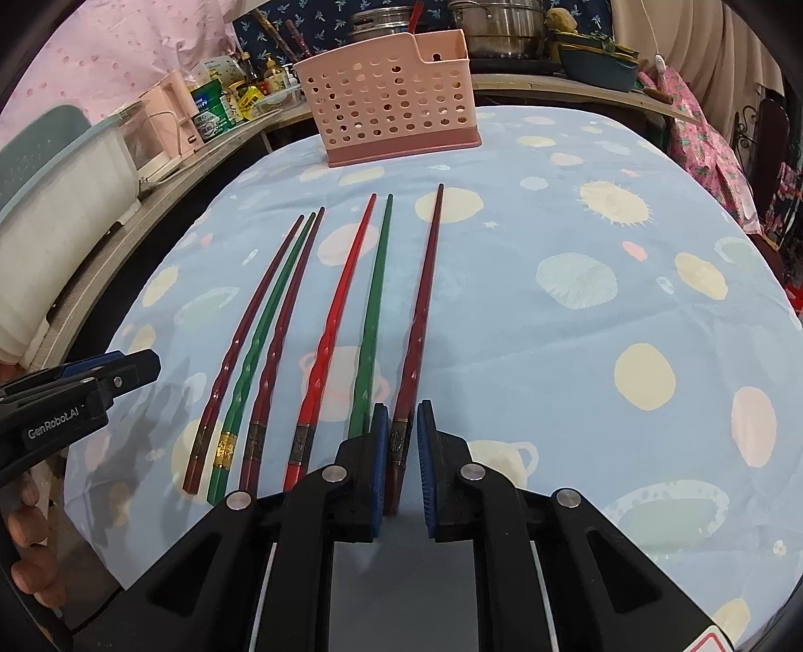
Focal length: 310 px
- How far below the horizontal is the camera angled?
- 50°
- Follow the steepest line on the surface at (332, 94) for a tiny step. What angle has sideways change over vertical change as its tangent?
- 1°
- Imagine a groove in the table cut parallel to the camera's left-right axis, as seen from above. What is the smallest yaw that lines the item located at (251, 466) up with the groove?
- 80°
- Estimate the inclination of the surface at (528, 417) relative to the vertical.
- 90°
